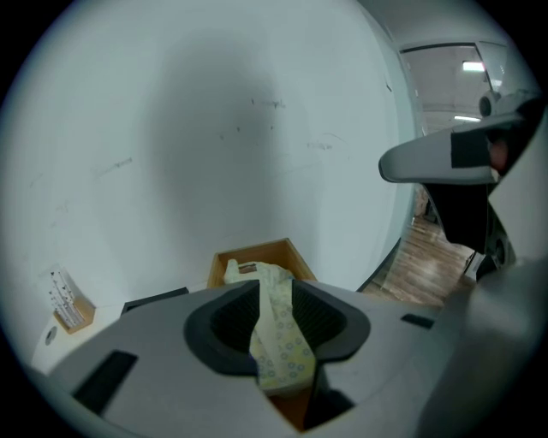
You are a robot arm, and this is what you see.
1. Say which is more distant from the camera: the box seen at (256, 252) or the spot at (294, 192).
the spot at (294, 192)
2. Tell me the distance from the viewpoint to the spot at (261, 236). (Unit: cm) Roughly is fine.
26 centimetres
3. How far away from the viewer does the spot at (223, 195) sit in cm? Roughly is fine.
20 centimetres
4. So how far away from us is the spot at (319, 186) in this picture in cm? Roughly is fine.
30 centimetres
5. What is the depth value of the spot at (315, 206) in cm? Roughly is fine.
31 centimetres
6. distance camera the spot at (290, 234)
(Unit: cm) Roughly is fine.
30 centimetres
